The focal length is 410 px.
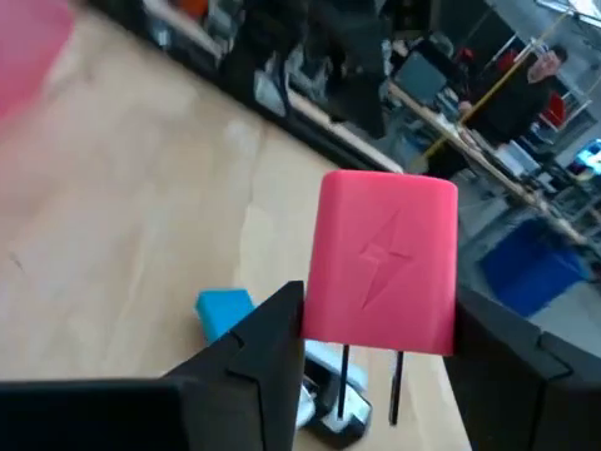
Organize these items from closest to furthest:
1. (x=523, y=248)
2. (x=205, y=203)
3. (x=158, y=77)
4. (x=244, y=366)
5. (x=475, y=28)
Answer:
(x=244, y=366) < (x=205, y=203) < (x=158, y=77) < (x=523, y=248) < (x=475, y=28)

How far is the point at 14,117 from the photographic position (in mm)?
316

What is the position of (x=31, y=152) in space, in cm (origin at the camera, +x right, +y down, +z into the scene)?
(-19.2, -5.3, 30.4)

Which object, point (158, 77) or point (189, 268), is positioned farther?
point (158, 77)

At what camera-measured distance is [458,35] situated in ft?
13.27

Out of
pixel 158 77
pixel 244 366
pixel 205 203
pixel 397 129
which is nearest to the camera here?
pixel 244 366

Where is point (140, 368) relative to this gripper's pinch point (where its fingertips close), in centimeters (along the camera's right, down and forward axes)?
(-11.0, 6.4, 13.2)

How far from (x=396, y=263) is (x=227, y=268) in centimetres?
26.6

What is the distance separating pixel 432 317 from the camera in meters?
0.08

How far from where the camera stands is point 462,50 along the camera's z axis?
4084 mm

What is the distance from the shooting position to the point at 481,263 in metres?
3.14

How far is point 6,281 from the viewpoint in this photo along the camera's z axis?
232mm

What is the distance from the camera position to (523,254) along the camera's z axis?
2.82m

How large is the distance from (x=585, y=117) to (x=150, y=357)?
18.251 ft

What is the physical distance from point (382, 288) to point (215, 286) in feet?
0.82

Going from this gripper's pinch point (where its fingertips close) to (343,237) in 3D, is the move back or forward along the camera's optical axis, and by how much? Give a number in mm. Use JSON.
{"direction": "back", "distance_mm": 22}

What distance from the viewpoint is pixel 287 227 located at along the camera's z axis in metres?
0.43

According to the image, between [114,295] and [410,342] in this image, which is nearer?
[410,342]

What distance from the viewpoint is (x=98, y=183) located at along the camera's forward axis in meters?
0.32

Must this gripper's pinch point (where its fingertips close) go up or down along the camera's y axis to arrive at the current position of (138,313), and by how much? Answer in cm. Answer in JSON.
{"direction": "down", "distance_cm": 3.7}

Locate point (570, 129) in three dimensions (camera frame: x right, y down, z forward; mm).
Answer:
(3181, -1130, 4520)

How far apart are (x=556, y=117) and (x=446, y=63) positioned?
2961mm

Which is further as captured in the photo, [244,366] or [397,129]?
[397,129]

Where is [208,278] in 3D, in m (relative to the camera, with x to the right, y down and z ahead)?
(-0.070, 0.041, 0.317)

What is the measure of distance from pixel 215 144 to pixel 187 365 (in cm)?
41.7

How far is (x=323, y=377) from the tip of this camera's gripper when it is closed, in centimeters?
19.0
